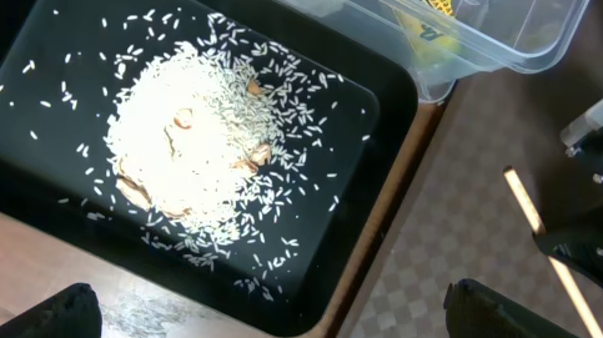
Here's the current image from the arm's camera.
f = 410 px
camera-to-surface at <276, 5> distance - 25 centimetres
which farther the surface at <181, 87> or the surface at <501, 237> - the surface at <501, 237>
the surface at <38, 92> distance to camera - 26 centimetres
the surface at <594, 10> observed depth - 34 centimetres
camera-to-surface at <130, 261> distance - 26 centimetres
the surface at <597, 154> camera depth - 23 centimetres
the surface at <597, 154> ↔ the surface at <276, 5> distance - 20 centimetres
